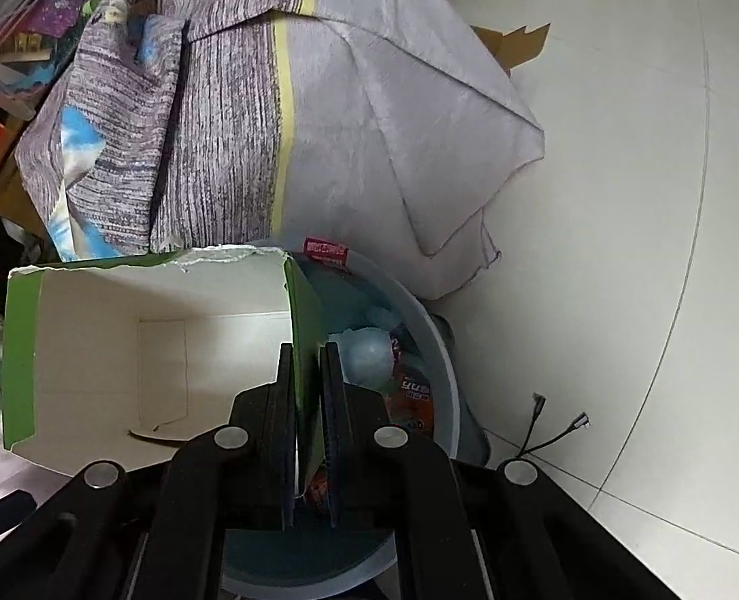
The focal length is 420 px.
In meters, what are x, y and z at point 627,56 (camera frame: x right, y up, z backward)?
(0.578, 0.484, -0.658)

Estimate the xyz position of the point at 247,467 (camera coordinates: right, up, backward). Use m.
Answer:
(-0.022, -0.032, -0.072)

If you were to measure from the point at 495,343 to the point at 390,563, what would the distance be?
0.47 meters

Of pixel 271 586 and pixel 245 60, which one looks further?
pixel 245 60

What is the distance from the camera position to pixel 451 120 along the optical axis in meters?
0.41

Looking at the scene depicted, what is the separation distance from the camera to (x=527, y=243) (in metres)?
0.64

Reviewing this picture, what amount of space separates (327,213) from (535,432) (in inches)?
17.37

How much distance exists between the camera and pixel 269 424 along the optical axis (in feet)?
0.27

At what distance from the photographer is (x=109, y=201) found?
25.4cm

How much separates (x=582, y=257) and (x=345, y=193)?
0.44m

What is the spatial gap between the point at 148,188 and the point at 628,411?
2.138 feet

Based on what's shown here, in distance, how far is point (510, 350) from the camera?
0.61 meters

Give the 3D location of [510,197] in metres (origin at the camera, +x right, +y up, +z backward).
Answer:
(0.245, 0.167, -0.672)

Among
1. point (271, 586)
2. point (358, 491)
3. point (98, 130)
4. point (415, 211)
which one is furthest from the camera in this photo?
point (415, 211)

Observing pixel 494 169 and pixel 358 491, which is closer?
pixel 358 491

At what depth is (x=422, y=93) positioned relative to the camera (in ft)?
1.19

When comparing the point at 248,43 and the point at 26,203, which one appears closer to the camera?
the point at 248,43

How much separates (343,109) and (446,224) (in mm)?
231

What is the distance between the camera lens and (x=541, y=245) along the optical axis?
2.081 ft

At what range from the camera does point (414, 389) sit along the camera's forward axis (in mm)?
358

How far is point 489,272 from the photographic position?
0.65 m

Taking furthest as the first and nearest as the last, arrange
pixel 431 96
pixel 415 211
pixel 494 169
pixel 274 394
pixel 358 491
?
pixel 494 169 > pixel 415 211 > pixel 431 96 > pixel 274 394 > pixel 358 491

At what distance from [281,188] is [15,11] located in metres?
0.45
